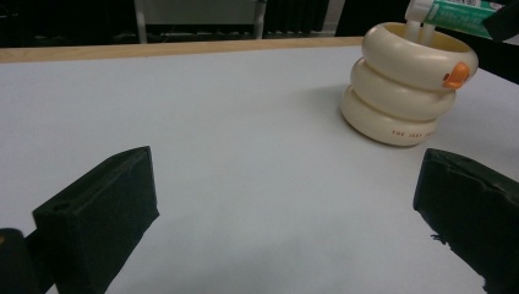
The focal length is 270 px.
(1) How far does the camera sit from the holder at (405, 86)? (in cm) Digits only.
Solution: 23.6
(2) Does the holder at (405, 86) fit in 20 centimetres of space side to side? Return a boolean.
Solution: True
